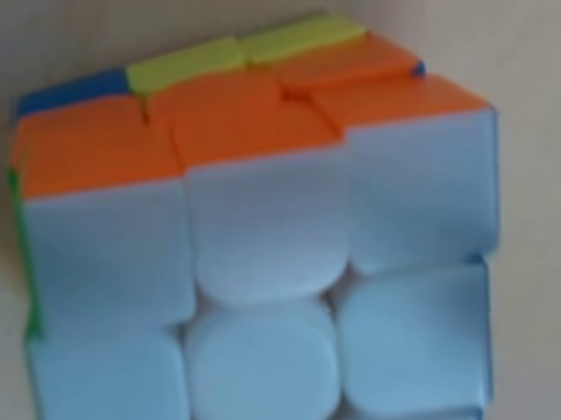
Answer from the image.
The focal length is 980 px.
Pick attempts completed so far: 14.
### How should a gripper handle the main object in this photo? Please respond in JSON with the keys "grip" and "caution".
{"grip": "Hold it firmly but gently on two opposite sides.", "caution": "Avoid twisting it, as its layers may turn."}

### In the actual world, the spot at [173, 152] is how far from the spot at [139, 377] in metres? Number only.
0.026

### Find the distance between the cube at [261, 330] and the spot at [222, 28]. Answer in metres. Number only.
0.067

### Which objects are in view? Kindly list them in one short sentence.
The only distinct object in view is a multicoloured twisty puzzle cube.

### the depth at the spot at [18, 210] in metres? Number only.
0.103

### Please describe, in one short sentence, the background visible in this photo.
The background is a plain, pale beige surface.

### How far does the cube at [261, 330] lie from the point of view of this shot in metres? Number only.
0.111

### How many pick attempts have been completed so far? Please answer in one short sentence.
So far, 14 pick attempts have been completed.

